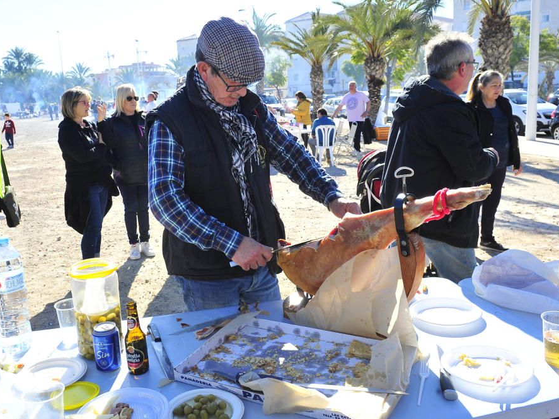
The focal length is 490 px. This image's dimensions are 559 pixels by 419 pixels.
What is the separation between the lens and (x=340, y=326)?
1.90 metres

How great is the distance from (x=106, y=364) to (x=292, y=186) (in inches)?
333

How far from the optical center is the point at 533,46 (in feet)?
45.5

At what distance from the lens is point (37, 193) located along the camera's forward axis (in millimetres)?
10640

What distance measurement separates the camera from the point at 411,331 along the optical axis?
176 cm

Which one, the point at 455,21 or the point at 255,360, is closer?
the point at 255,360

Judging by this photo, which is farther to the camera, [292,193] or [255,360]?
[292,193]

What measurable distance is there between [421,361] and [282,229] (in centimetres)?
104

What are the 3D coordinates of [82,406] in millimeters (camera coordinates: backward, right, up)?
(-1533, -613, -613)

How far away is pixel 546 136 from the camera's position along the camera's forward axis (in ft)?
55.9

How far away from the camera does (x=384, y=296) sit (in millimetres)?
1815

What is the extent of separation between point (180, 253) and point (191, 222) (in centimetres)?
32

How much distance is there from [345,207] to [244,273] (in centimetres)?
57

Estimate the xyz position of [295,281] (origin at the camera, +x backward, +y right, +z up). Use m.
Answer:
(-2.07, 0.07, -0.30)

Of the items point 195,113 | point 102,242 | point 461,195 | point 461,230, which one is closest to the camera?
point 461,195

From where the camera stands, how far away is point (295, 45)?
20863 mm

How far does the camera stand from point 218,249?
203 centimetres

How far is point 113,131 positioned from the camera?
554cm

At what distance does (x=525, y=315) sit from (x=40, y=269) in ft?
17.7

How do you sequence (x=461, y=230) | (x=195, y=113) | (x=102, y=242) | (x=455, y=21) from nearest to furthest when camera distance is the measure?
1. (x=195, y=113)
2. (x=461, y=230)
3. (x=102, y=242)
4. (x=455, y=21)

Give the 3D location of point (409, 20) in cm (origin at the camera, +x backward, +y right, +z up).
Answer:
(-1791, 474, 687)

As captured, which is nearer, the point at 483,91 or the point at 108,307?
the point at 108,307

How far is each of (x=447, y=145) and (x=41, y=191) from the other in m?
10.2
